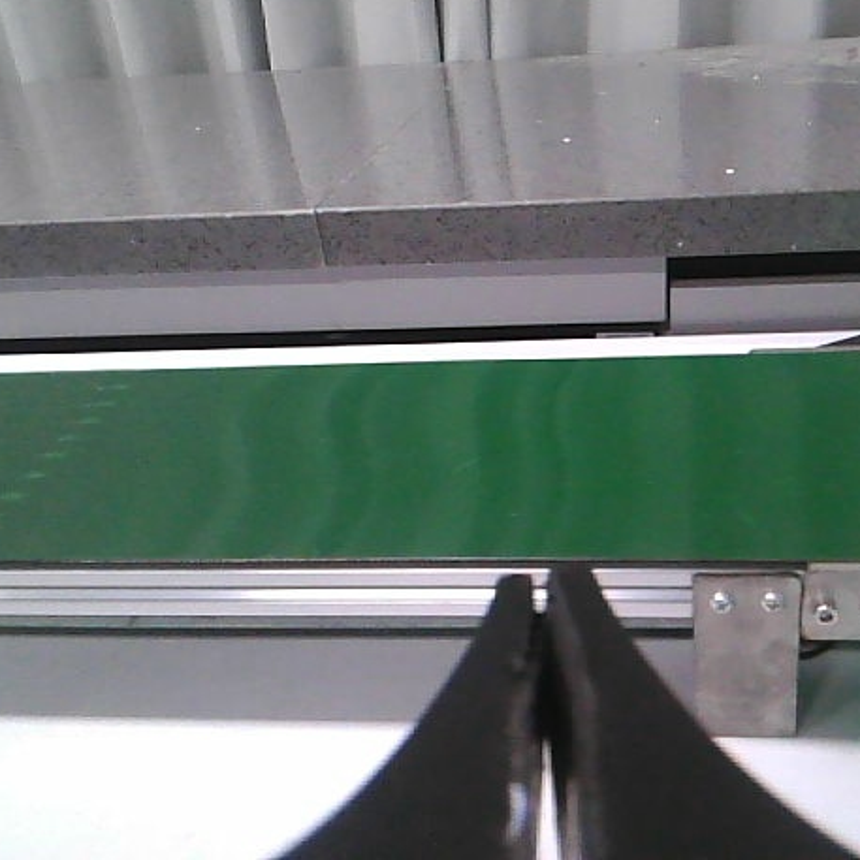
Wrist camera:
Q: How far are the tips of the gripper jaws from the bolted bracket?
A. 11.6 cm
B. 19.5 cm
C. 6.9 cm
D. 4.1 cm
A: B. 19.5 cm
